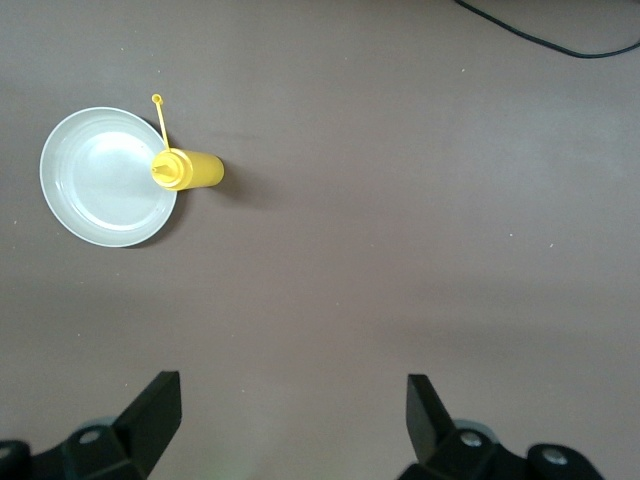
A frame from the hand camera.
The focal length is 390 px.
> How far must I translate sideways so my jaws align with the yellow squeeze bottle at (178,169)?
Around 143 mm left.
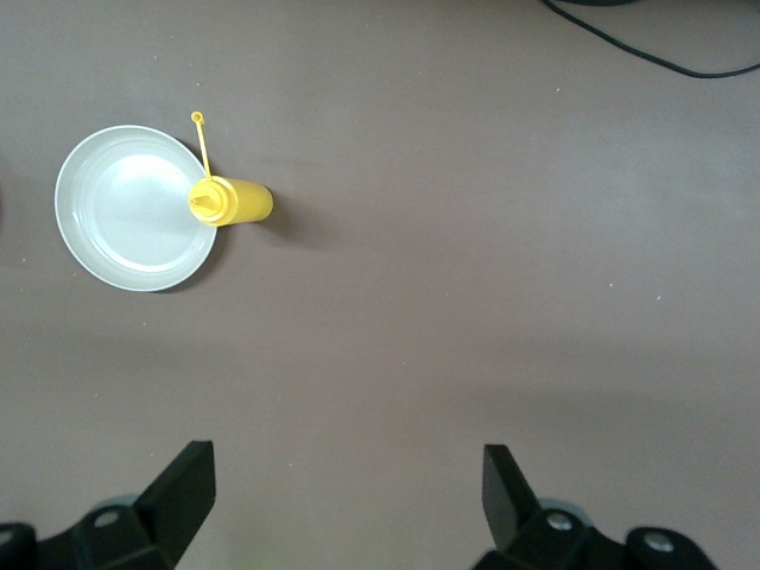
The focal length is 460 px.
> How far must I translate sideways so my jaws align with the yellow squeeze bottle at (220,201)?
Around 137 mm left.
